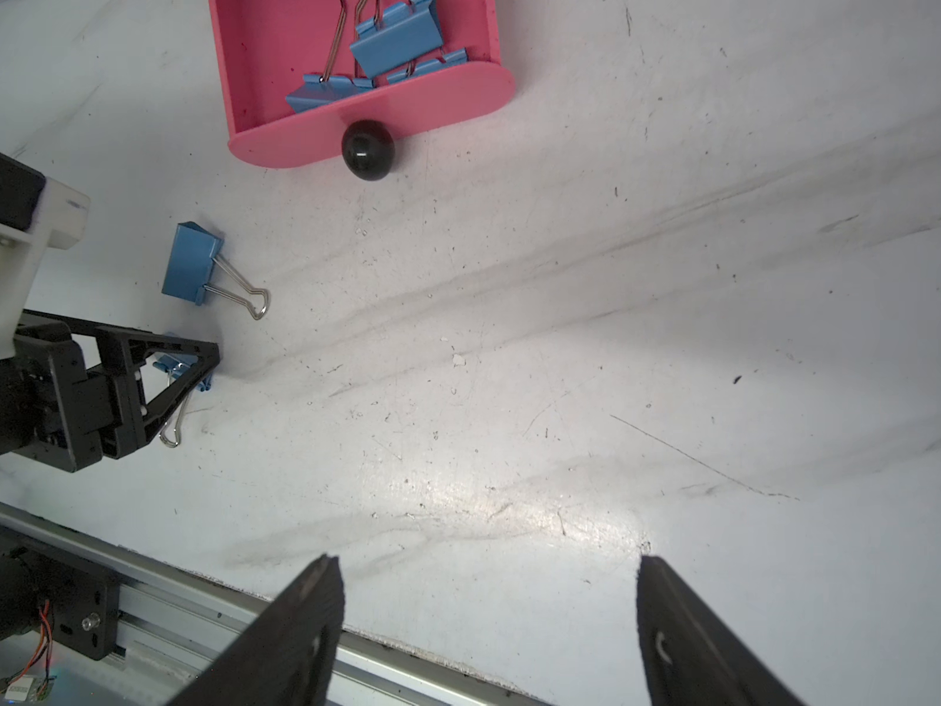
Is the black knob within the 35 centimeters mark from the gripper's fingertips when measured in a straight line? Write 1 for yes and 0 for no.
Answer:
1
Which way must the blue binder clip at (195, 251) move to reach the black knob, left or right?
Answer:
right
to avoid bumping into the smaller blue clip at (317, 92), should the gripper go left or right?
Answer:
right
